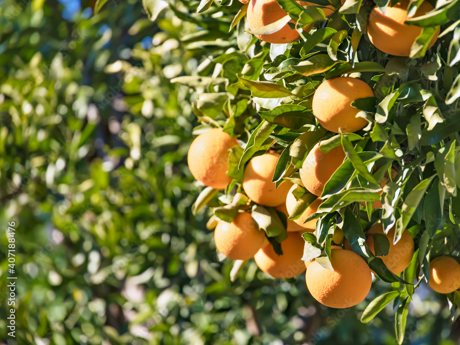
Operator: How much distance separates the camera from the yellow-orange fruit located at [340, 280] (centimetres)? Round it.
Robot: 79 cm
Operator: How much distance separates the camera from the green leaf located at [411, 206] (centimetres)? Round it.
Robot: 72 cm
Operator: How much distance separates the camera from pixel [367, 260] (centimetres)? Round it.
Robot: 81 cm
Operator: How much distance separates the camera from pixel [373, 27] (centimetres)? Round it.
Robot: 72 cm
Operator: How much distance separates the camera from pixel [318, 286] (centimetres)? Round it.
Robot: 81 cm
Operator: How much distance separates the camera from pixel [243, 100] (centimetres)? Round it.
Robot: 96 cm
